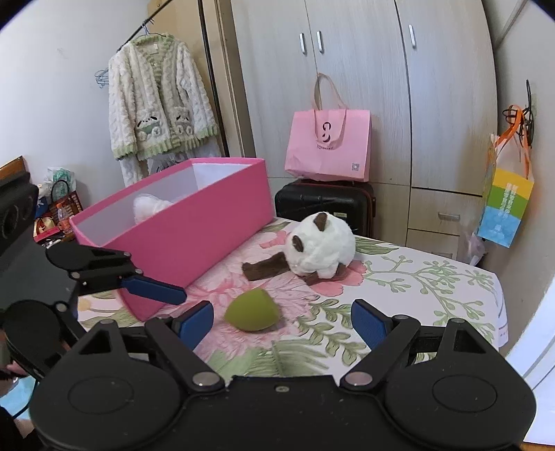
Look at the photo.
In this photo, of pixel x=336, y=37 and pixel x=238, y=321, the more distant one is pixel x=336, y=37.
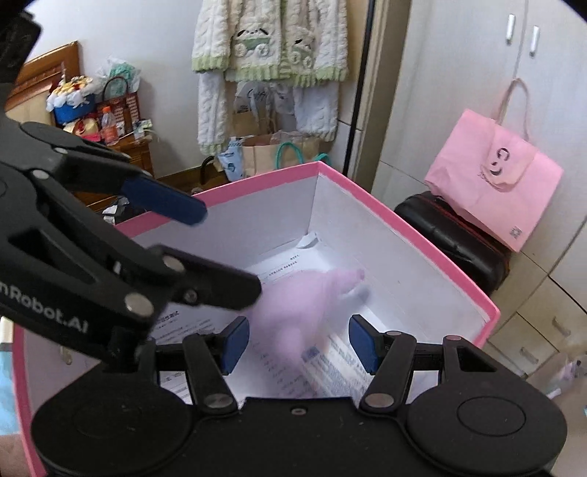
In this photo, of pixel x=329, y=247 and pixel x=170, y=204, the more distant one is pixel x=329, y=247.
